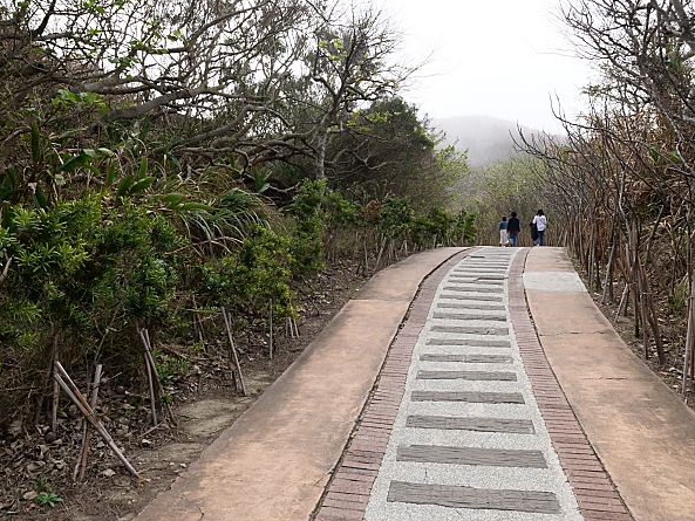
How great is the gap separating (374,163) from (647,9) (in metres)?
7.98

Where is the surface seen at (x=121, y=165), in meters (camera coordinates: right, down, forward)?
(-1.96, -0.82, 5.00)

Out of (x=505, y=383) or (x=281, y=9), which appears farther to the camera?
(x=281, y=9)

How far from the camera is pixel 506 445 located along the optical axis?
11.1 feet

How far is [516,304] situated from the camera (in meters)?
6.80

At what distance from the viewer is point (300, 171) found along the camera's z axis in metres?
12.0

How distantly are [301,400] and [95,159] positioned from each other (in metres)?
2.60

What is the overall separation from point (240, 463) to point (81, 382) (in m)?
1.34

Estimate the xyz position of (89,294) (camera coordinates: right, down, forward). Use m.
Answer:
(-1.22, 0.16, 2.73)

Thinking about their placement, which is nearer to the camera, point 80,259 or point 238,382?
point 80,259

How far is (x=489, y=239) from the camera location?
22150 millimetres

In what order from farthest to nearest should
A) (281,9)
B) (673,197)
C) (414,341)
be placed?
1. (281,9)
2. (673,197)
3. (414,341)

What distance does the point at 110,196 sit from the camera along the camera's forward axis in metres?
3.91

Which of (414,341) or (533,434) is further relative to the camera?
(414,341)

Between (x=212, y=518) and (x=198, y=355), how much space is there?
2264 mm

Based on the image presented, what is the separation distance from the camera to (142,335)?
11.0 ft

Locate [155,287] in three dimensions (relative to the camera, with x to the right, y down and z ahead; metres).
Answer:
(-1.05, 0.15, 3.15)

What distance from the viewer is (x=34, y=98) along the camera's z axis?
219 inches

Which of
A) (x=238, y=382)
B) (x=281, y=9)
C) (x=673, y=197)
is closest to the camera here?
(x=238, y=382)

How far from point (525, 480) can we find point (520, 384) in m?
1.47

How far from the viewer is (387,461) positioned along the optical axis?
3193 millimetres

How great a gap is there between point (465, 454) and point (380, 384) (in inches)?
46.4

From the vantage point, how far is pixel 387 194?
11.8 metres
